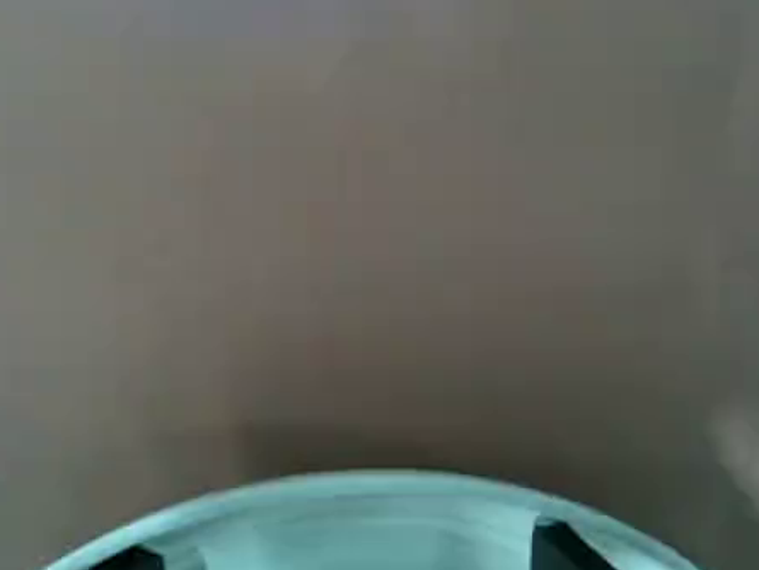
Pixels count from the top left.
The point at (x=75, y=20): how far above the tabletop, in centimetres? It's 0.0 cm up.
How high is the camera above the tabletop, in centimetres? It's 12.1 cm up.
